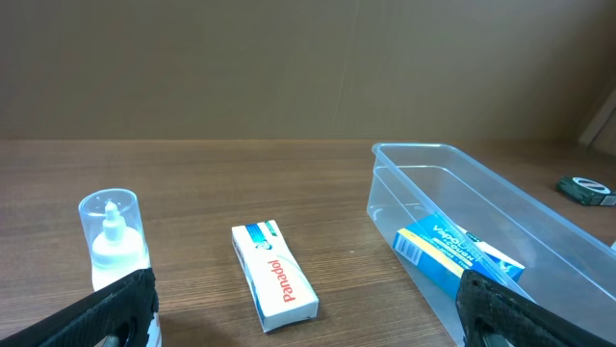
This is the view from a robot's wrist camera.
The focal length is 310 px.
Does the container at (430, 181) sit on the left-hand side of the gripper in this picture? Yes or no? No.
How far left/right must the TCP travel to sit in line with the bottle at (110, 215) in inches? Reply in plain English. Best guess: 4.5 in left.
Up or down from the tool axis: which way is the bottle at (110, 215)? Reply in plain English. Go down.
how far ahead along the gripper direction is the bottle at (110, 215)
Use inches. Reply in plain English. I'd say 3.2 in.
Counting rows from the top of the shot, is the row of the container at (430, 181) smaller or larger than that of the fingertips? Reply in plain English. The row number is smaller for the container at (430, 181).
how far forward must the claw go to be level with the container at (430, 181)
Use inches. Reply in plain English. The container at (430, 181): 12.9 in.
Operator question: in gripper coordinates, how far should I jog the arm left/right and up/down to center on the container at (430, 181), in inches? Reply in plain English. Go 6.9 in right and 5.3 in down.
